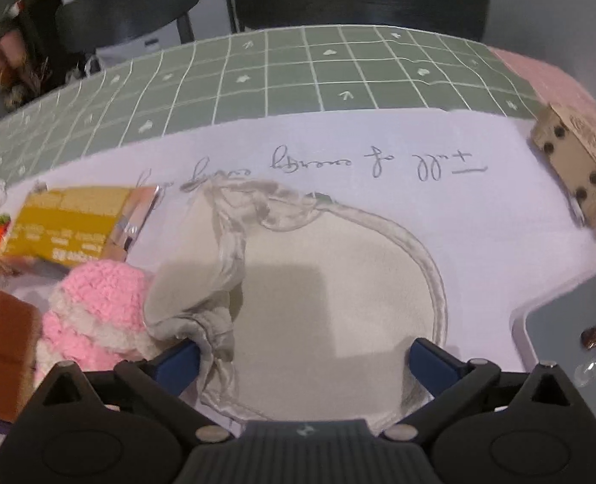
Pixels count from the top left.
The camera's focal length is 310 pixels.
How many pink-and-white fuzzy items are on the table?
Just one

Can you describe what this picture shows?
A gripper with two dark jaws with blue pads is held over a cream fabric item on a white sheet with handwriting, with a yellow packet, a pink-and-white fuzzy item and other objects around it.

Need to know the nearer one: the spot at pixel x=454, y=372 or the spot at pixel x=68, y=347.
The spot at pixel x=454, y=372

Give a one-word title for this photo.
Tabletop

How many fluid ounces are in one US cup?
8 fluid ounces

